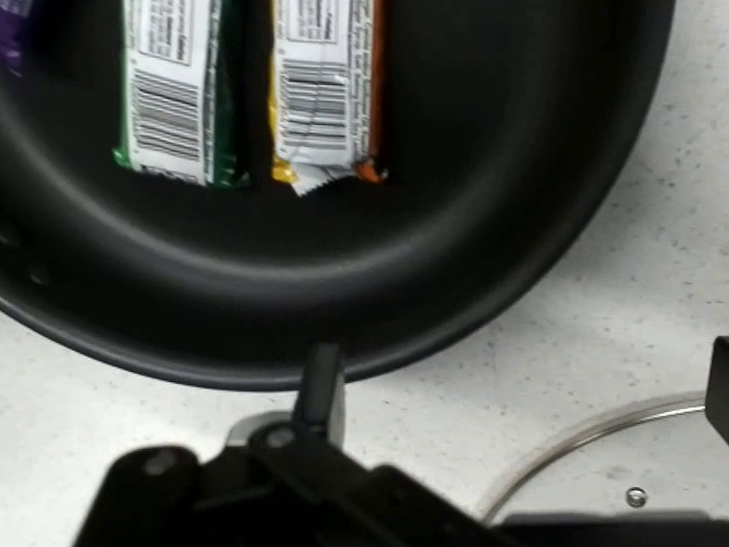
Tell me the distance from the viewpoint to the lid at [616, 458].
34.5 cm.
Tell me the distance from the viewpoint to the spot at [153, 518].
9.4 cm.
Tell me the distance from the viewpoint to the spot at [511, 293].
24.1 cm.
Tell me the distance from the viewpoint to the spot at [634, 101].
20.5 cm.
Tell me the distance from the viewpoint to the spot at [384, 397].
34.4 cm.
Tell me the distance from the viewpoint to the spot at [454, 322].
24.9 cm.
